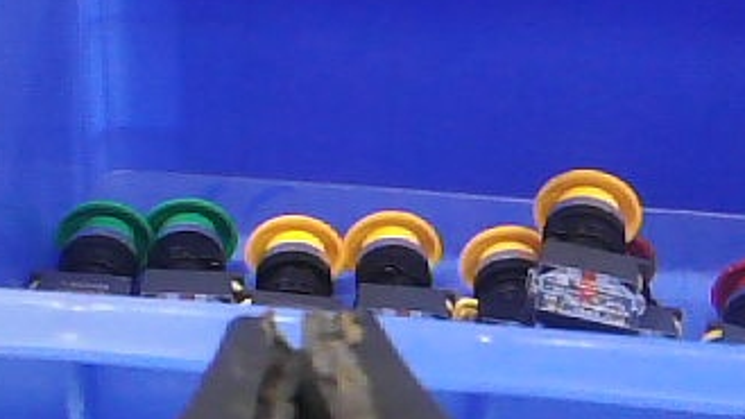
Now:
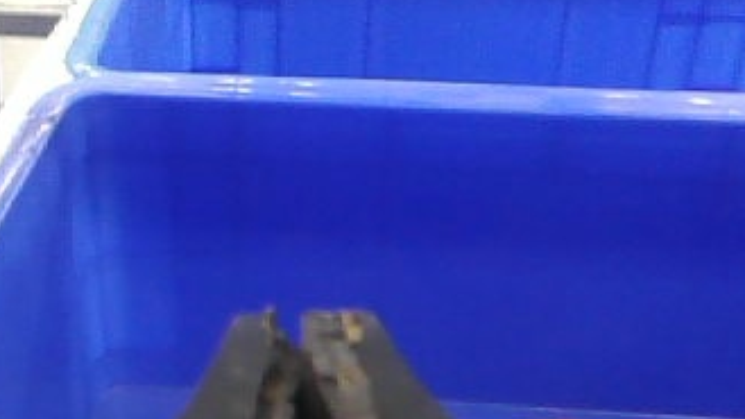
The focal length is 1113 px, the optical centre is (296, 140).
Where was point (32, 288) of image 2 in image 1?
[34, 5]
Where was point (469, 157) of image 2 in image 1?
out of view
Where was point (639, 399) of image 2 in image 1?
[657, 194]
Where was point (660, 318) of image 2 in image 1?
[683, 101]
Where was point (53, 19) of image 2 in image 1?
out of view
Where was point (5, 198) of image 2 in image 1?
out of view
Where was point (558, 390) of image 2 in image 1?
hidden
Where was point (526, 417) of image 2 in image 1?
hidden
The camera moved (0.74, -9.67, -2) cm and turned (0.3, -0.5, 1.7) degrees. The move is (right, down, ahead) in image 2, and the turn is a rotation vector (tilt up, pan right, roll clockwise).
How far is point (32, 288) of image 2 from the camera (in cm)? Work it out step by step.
Same point in image 1: (34, 5)
Lens distortion: small
With the camera's turn undone = (34, 5) rotated by (-0.3, 0.5, -1.7) degrees = (41, 19)
Disparity in y = 19 - 288 = -269 px
Pixels from centre = 19 - 140 = -121 px
Depth = (focal length * move down - pixels from centre * move ahead) / disparity = (1113 * (-9.67) - (-121) * (-2)) / (-269) = (-10762.71 - 242) / (-269) = -11004.71 / (-269) = 40.9 cm
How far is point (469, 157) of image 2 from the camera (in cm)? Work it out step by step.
Same point in image 1: out of view, so can't triangulate
Depth ≈ 46.0 cm
